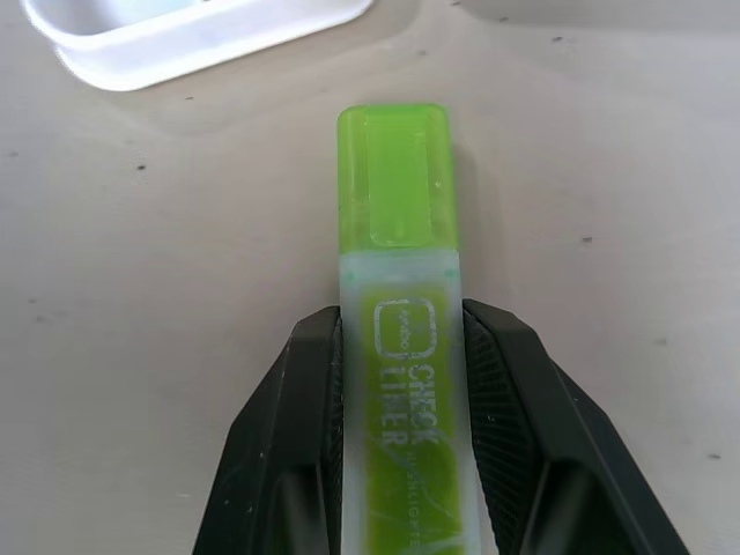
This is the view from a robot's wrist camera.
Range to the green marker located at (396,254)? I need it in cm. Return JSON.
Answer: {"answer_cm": 8.8}
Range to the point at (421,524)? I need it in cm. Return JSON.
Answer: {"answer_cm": 7.9}
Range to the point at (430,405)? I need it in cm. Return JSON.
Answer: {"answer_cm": 8.3}
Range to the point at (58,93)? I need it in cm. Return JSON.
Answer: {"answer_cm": 11.8}
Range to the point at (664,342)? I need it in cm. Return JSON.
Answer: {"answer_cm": 10.5}
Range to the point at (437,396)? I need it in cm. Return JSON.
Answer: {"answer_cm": 8.3}
